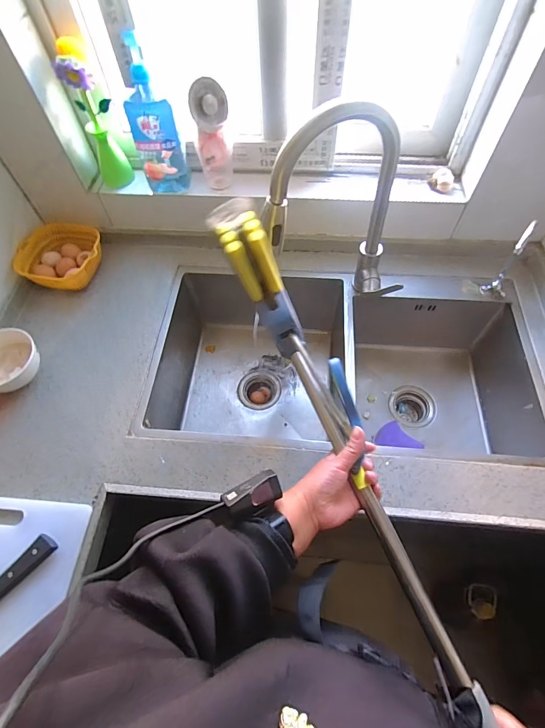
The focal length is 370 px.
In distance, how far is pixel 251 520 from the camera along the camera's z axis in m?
0.41

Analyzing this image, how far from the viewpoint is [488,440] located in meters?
0.83

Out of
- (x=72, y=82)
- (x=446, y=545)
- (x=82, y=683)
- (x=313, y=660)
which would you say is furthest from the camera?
(x=446, y=545)

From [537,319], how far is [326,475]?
0.61 meters

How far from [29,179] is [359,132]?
2.332ft

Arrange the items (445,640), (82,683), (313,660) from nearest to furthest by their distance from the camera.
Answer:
1. (82,683)
2. (313,660)
3. (445,640)

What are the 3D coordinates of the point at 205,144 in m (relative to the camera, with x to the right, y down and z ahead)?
(-0.128, -0.421, 0.701)

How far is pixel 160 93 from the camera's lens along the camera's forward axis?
2.245 feet

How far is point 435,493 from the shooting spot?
600 mm

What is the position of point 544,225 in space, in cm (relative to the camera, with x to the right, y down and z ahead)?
(58.1, -29.5, 78.1)

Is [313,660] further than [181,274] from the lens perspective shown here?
No

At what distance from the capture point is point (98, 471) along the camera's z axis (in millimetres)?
637

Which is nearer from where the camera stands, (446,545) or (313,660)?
(313,660)

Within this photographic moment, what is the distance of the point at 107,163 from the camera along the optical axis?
0.78 meters

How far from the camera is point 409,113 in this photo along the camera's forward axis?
29.93 inches

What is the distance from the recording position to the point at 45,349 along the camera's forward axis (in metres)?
0.75

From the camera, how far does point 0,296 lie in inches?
30.32

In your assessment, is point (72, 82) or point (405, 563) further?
point (72, 82)

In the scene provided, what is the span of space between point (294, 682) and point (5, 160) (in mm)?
996

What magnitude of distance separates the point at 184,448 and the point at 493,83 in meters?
0.84

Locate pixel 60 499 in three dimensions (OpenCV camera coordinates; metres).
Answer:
(-0.354, 0.227, 0.612)

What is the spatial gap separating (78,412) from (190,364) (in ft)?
1.02

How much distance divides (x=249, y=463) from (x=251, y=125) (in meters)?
0.67
